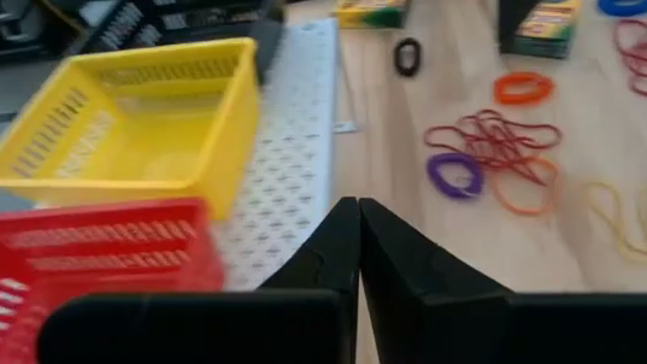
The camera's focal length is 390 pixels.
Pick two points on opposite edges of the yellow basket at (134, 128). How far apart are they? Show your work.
True size: about 15.6 cm
Edge pixels: (22, 111), (255, 130)
Size in pixels = sqrt((255 - 22)^2 + (130 - 111)^2) = 234 px
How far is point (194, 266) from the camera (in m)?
0.16
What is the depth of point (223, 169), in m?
0.22
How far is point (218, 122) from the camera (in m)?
0.21
